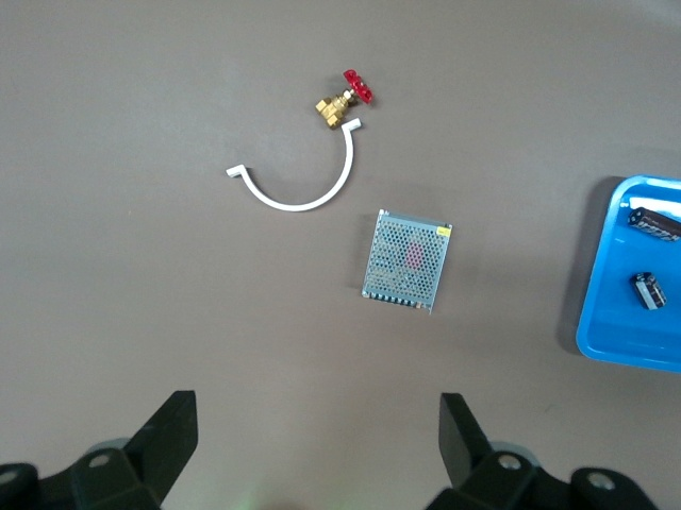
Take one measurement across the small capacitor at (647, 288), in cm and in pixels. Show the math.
Real size ≈ 5.5 cm
Opposite edges: (640, 273), (657, 308)
Size in the image = √((657 - 640)² + (308 - 273)²) = 39 px
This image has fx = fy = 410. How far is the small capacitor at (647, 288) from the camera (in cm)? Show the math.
Distance from the camera = focal length · real size / size in the image = 410 · 5.5 / 39 = 57.8 cm
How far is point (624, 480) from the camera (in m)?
0.096
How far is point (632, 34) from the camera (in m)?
0.546
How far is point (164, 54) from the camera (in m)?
0.575
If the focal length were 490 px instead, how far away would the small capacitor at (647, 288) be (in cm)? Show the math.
Distance from the camera = focal length · real size / size in the image = 490 · 5.5 / 39 = 69.1 cm
